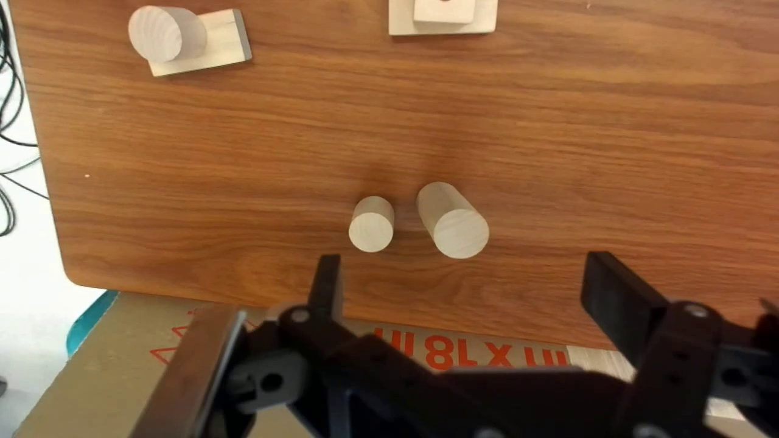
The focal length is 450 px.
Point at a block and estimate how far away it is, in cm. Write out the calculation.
Pixel: (455, 224)
Edges: (432, 237), (469, 203)
Apparent size = sqrt((469 - 432)**2 + (237 - 203)**2) = 50 px
Real size ~ 2.5 cm
Distance = focal length * real size / apparent size = 450 * 2.5 / 50 = 22.5 cm
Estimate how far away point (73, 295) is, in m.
1.354
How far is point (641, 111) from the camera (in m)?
0.282
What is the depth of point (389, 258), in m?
0.337
